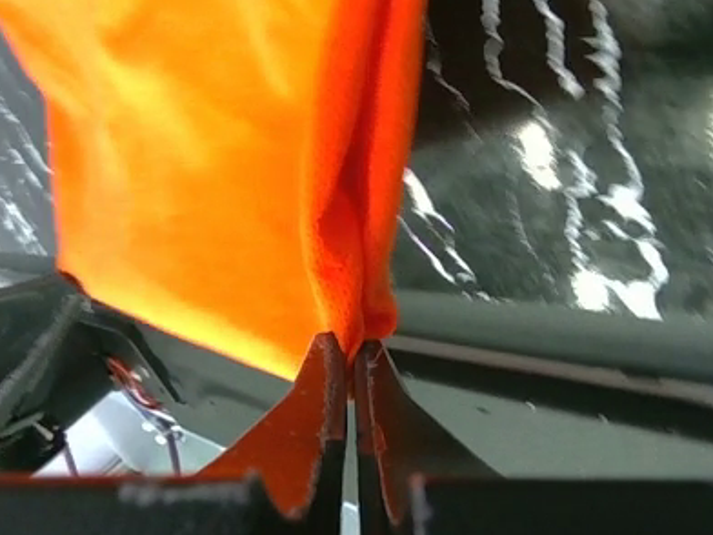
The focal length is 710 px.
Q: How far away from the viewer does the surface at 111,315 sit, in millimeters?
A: About 493 mm from the camera.
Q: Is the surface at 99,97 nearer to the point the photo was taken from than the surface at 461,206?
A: No
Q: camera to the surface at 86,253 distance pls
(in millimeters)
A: Looks like 288 mm.
